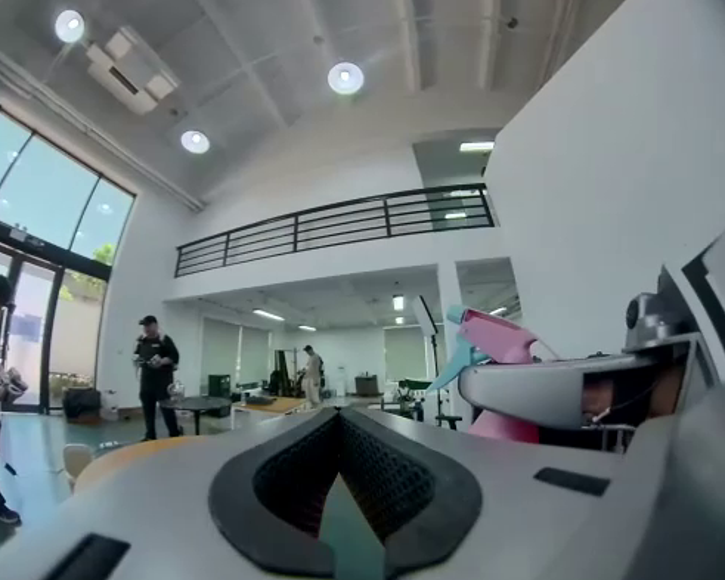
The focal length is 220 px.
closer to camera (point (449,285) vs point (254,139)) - point (449,285)
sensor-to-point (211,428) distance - 288 centimetres
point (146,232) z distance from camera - 302 centimetres
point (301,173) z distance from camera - 360 centimetres
